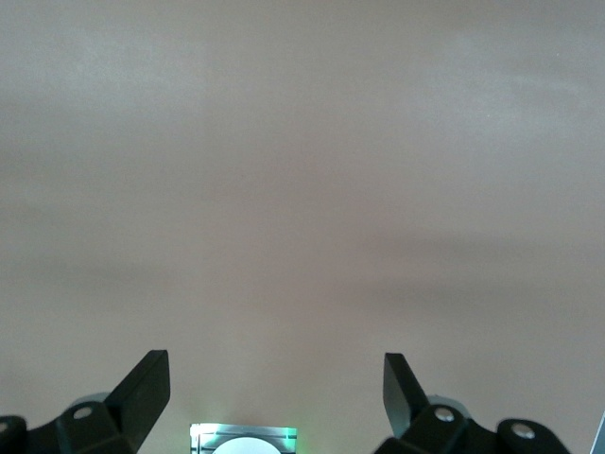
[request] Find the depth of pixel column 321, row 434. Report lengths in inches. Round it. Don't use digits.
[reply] Twenty-six inches
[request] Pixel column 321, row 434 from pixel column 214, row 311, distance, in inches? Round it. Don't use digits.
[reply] Twelve inches
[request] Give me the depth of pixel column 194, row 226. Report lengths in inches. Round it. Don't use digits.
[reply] Twenty-three inches
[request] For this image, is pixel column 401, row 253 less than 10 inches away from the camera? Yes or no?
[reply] No
